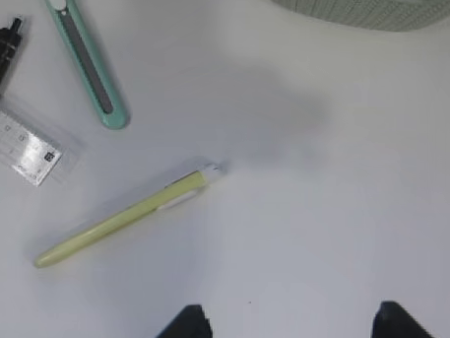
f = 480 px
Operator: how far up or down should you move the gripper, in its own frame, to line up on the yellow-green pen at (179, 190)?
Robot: For the arm to point straight at the yellow-green pen at (179, 190), its up/down shift in the gripper's own frame is 1.5 inches down.
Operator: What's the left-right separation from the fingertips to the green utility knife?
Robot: The left-right offset of the green utility knife with respect to the end effector is 5.0 inches to the left.
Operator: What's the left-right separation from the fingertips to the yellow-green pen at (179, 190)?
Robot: The left-right offset of the yellow-green pen with respect to the end effector is 2.6 inches to the left.
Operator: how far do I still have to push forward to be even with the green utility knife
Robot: To be level with the green utility knife, the gripper must still advance 8.9 inches.
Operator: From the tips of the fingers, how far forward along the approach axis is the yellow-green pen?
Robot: In the gripper's forward direction, the gap from the tips to the yellow-green pen measures 7.4 inches.
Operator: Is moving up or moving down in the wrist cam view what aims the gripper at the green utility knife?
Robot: Per the wrist feed, pointing the jaws at the green utility knife needs a move up.
